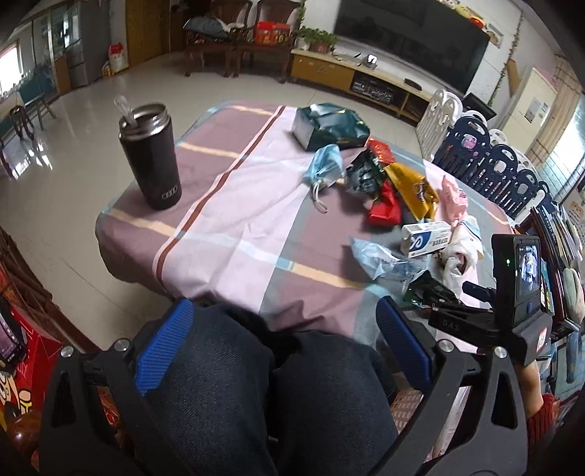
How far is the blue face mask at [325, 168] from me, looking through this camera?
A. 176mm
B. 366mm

B. 366mm

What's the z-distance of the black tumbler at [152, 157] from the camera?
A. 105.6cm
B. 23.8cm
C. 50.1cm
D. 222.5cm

B. 23.8cm

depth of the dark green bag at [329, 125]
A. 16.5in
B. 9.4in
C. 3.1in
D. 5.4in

A. 16.5in

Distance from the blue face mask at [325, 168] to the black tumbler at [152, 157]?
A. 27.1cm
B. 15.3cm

A. 27.1cm

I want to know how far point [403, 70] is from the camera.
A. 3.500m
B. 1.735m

B. 1.735m

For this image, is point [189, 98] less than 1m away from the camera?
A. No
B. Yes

A. No

